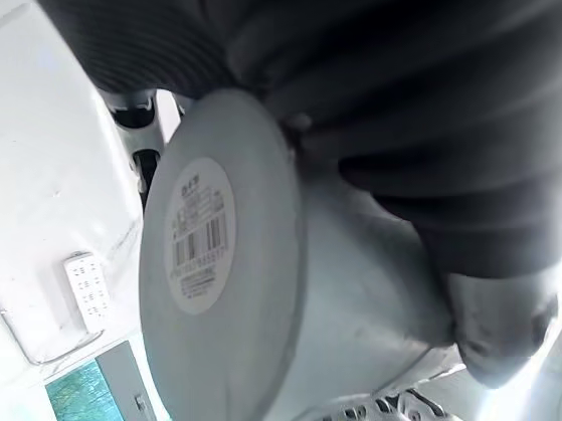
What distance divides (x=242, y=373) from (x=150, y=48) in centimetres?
8.3

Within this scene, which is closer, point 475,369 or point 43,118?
point 475,369

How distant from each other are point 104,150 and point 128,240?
24.0 cm

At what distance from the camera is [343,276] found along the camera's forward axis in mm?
70

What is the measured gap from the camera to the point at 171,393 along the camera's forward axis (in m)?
0.096

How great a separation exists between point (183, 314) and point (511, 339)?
9.4 cm

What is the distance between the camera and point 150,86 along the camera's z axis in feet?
0.307

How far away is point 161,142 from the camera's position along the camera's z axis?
0.135 m

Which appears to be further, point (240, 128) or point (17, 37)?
point (17, 37)

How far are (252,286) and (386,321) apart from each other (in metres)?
0.036

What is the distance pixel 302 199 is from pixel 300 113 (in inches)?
0.69

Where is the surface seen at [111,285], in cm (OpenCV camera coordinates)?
(-45.2, 20.1, 80.9)

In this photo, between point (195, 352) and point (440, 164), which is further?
point (195, 352)

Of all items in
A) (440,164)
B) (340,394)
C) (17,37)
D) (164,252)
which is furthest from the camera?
(17,37)

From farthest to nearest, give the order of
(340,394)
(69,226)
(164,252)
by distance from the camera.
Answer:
(69,226)
(164,252)
(340,394)

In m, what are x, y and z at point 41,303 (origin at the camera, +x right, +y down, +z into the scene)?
(-0.569, 0.223, 0.722)

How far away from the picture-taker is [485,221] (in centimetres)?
6.2

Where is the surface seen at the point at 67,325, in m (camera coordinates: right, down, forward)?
(-0.548, 0.295, 0.778)

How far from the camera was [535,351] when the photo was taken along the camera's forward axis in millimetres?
80

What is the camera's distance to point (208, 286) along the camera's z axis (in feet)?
0.285

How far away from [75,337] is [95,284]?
0.159m

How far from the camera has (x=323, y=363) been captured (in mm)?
72

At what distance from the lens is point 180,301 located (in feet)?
0.322
